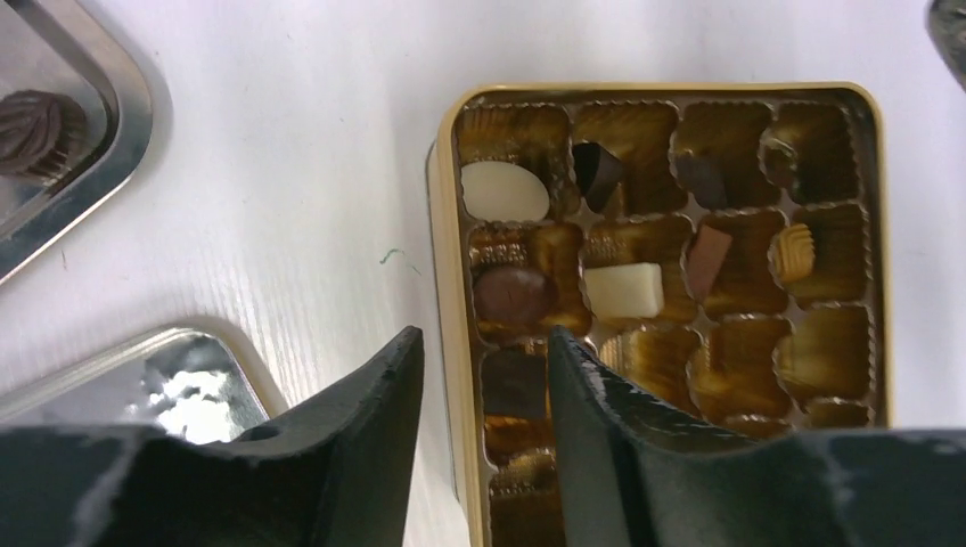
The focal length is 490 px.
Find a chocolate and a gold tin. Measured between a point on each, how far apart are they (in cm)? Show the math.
Chocolate: at (514, 293), depth ≈ 18.9 cm
Gold tin: at (766, 358), depth ≈ 20.5 cm
Difference across the image ≈ 11.0 cm
Depth difference = 20.5 - 18.9 = 1.6 cm
Straight-line distance = sqrt(difference across the image^2 + depth difference^2) = sqrt(11.0^2 + 1.6^2) = 11.1 cm
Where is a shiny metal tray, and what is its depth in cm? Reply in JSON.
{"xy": [62, 57], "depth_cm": 18.3}
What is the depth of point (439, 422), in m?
0.222
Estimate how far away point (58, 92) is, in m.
0.183
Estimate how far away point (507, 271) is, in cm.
18.7
